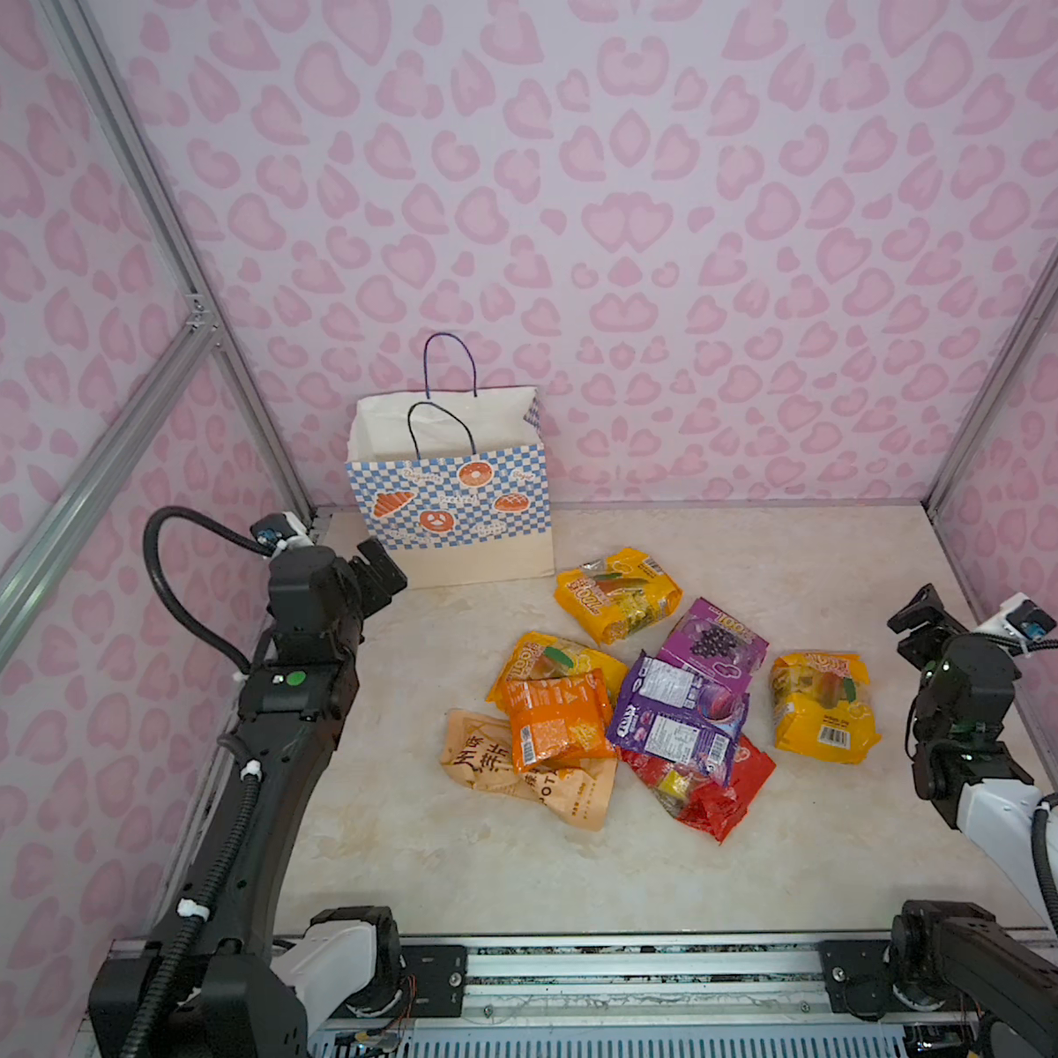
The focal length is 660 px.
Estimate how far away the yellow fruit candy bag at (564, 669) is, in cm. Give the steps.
Edge pixels: (501, 669), (626, 669)
True size ≈ 18.3 cm
Apparent size = 626 - 501 = 125 px
Depth = focal length × true size / apparent size = 660 × 18.3 / 125 = 96.6 cm
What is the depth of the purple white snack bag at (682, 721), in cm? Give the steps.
Edge pixels: (664, 765), (700, 677)
True size ≈ 12.9 cm
Apparent size = √((700 - 664)² + (765 - 677)²) = 95 px
Depth = focal length × true size / apparent size = 660 × 12.9 / 95 = 89.6 cm
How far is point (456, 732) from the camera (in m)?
0.930
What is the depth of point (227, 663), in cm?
57.3
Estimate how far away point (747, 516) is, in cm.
122.7
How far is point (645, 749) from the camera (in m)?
0.859
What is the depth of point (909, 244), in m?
0.911
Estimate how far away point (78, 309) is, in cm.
73.0
